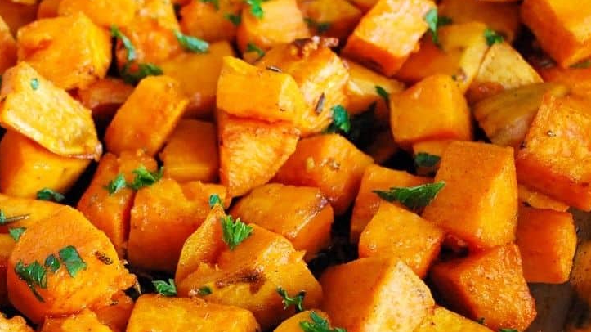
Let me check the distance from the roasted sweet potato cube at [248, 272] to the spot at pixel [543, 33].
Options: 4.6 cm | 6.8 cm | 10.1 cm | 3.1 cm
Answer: 10.1 cm
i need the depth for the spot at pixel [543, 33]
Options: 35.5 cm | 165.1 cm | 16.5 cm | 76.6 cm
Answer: 35.5 cm
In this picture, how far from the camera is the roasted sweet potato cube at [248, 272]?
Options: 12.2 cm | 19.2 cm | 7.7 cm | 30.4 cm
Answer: 30.4 cm
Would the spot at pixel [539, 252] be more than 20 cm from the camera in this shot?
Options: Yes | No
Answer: Yes
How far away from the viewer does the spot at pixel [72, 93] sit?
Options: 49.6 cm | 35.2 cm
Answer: 35.2 cm
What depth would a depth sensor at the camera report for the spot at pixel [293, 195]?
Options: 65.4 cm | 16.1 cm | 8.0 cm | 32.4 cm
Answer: 32.4 cm
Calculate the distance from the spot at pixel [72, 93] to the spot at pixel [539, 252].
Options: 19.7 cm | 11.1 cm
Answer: 11.1 cm
